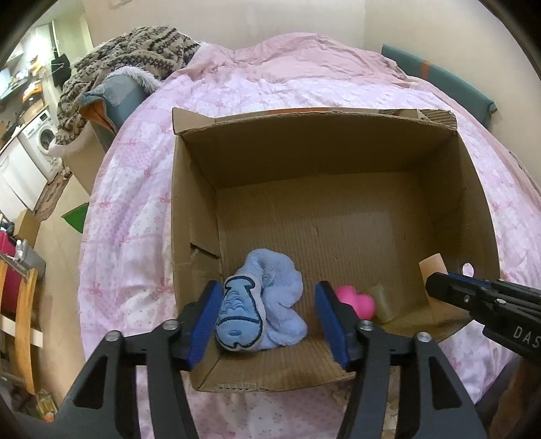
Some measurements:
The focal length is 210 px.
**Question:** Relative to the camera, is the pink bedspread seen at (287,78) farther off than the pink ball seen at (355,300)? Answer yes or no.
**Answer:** Yes

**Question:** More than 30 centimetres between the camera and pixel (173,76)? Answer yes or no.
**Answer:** Yes

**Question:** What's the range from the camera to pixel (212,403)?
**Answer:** I'd say 14.0 centimetres.

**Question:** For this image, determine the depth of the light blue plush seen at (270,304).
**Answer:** 16.5 centimetres from the camera.

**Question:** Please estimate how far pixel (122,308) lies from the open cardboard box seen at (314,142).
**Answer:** approx 28.6 centimetres

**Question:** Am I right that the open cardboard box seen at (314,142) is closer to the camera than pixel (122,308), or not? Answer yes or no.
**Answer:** Yes

